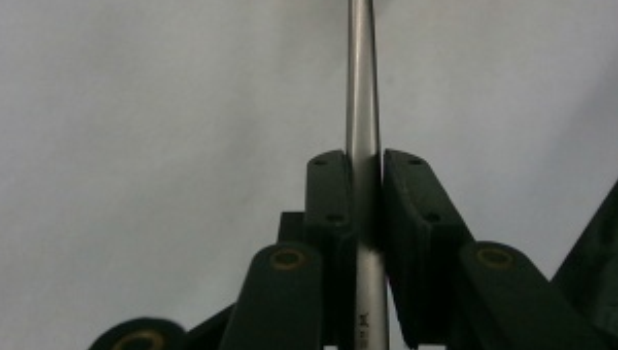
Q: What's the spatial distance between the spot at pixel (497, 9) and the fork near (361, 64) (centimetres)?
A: 9.2 cm.
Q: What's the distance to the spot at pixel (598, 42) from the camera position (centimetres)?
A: 15.9 cm.
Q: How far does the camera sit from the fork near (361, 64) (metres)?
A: 0.092 m.
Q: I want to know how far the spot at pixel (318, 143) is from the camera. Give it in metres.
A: 0.147 m.
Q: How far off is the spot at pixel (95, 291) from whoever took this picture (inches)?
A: 5.4 in.
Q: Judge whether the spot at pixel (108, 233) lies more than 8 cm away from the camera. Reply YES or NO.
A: YES.
